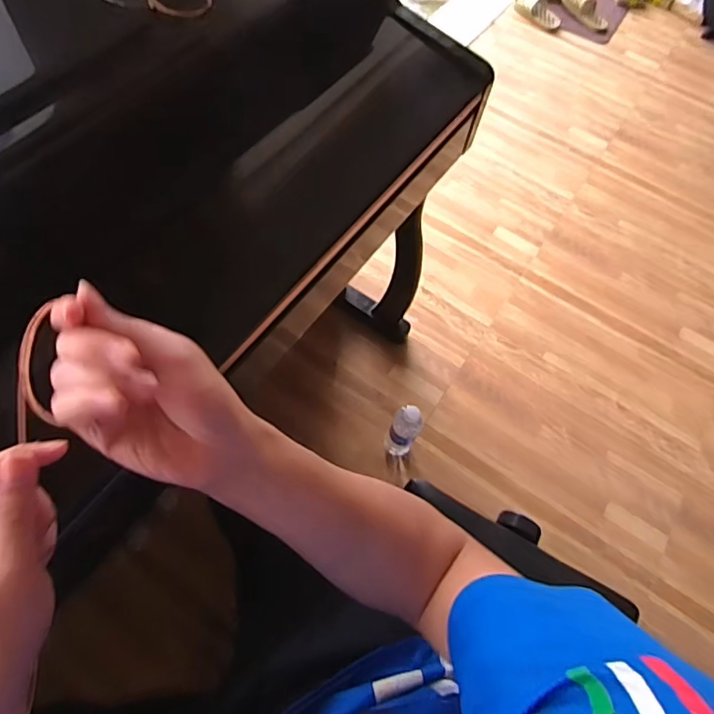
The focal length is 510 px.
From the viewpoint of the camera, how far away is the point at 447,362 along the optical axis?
1.377 metres

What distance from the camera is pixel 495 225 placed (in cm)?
162.1

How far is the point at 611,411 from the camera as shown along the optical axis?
4.463 feet

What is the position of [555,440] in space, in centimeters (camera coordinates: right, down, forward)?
(49.4, 20.5, 129.5)

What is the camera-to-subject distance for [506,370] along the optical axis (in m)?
1.396

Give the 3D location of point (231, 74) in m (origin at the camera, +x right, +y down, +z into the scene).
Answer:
(-0.145, -0.326, 0.573)

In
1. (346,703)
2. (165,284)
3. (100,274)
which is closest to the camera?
(346,703)

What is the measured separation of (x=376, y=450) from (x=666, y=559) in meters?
0.688

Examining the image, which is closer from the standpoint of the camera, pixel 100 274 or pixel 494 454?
pixel 100 274

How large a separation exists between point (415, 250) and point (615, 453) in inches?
28.30

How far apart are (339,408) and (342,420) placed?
35mm

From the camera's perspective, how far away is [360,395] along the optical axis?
1315 mm

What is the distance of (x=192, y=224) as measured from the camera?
1.962ft

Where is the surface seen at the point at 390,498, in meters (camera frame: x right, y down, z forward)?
(0.026, 0.107, 0.395)

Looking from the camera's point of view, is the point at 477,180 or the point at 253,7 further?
the point at 477,180

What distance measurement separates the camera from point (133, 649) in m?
1.089

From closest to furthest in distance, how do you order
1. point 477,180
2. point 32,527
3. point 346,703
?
point 32,527, point 346,703, point 477,180

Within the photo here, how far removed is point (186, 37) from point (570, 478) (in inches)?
46.77

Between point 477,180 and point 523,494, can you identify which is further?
point 477,180

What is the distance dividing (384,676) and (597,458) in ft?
3.130

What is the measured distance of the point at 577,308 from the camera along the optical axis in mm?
1489

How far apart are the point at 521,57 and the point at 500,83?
0.674 ft

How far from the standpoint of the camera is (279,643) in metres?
0.517
